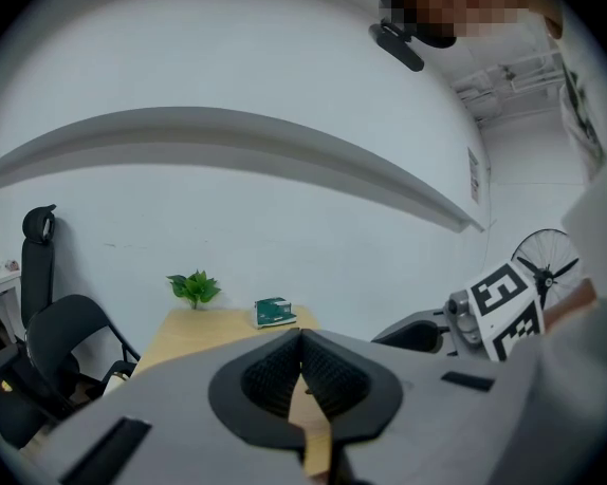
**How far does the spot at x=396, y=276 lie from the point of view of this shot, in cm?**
roughly 99.7cm

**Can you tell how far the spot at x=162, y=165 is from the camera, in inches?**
roughly 19.3in

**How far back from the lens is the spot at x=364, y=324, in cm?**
roughly 93.9cm

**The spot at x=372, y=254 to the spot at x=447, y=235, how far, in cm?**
roughly 107.8cm

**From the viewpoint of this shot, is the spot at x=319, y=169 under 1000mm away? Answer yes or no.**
yes

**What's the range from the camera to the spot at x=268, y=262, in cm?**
roughly 68.5cm

